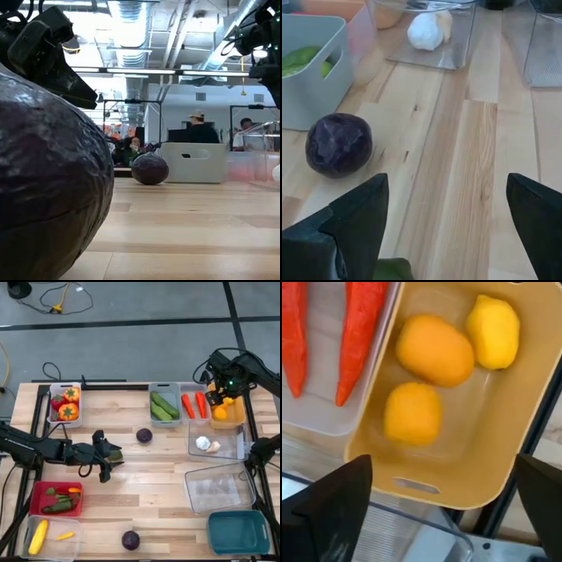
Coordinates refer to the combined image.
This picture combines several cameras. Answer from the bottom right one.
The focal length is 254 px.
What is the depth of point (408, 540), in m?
0.316
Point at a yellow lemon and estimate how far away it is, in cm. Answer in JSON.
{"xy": [494, 332], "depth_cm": 22.9}
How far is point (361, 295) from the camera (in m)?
0.211
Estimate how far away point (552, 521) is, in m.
0.082
